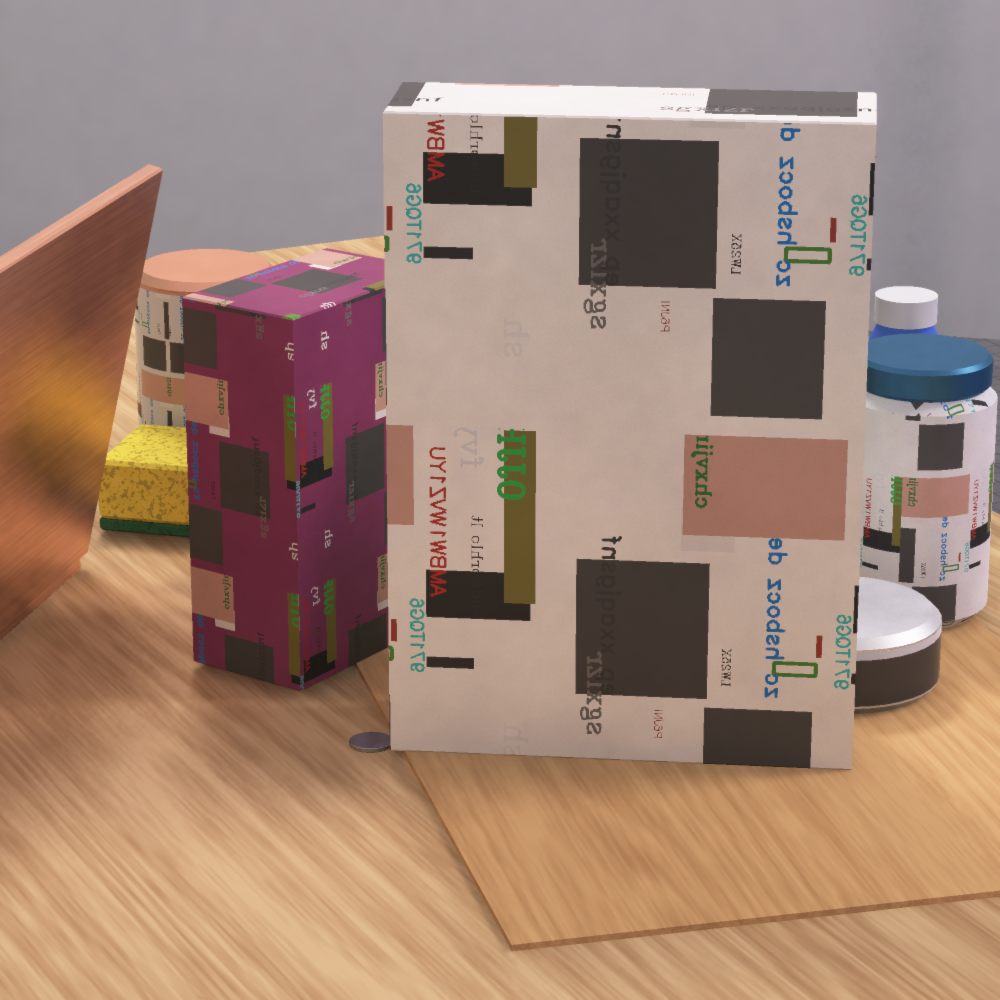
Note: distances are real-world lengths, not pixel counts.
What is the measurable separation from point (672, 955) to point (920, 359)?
0.382m

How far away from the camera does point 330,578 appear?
1464mm

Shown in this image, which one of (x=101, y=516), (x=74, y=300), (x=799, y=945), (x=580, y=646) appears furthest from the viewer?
(x=101, y=516)

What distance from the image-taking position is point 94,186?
14.351 ft

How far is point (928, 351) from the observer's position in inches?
59.79

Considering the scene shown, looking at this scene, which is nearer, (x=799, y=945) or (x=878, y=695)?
(x=799, y=945)

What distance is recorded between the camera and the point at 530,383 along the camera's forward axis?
1.342 m

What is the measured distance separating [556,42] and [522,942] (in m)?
3.020

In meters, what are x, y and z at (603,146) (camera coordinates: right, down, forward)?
(0.040, -0.138, 1.307)

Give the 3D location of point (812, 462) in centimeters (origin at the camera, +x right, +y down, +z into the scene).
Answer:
(12.5, -1.5, 134.0)

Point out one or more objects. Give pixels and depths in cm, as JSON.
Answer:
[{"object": "jar", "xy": [929, 469], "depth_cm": 150.0}, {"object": "box", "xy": [626, 420], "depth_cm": 134.2}]

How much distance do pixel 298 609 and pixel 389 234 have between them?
200 mm

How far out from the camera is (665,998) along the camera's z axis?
1197 millimetres

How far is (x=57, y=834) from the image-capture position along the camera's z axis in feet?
4.360

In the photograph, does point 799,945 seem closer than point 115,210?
Yes

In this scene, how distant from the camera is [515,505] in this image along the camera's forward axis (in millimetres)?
1359

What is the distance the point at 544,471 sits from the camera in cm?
135.3

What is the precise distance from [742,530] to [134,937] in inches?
11.77
